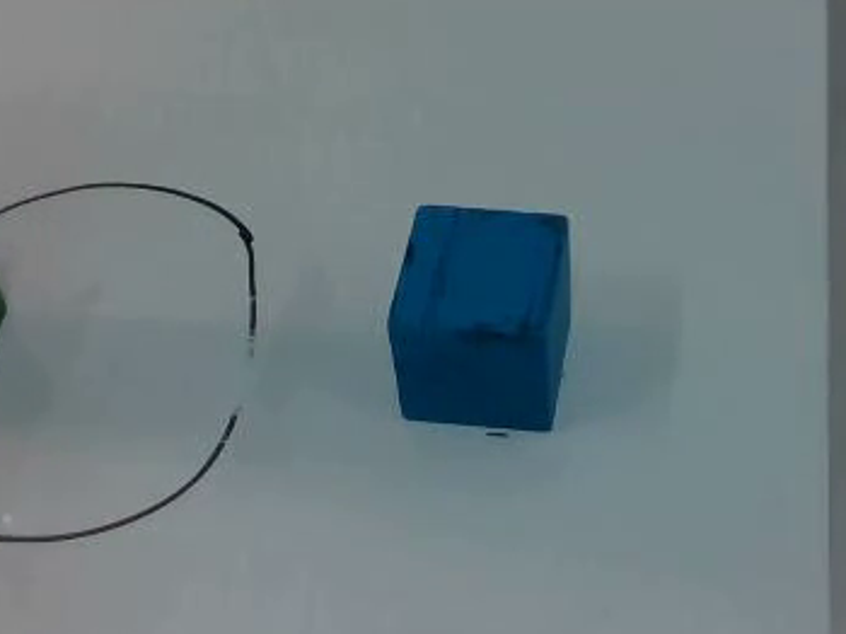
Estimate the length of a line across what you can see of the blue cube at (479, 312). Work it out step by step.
Actual size ≈ 6.6 cm
Edge pixels: (471, 423), (487, 211)
Apparent size = √((487 − 471)² + (423 − 211)²) = 213 px
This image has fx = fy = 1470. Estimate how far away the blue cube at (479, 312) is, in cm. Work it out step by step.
Depth = focal length × actual size / apparent size = 1470 × 6.6 / 213 = 45.5 cm
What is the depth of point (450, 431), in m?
0.466
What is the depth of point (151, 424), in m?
0.476
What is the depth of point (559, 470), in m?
0.453
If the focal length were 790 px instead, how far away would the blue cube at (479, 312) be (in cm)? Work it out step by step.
Depth = focal length × actual size / apparent size = 790 × 6.6 / 213 = 24.5 cm
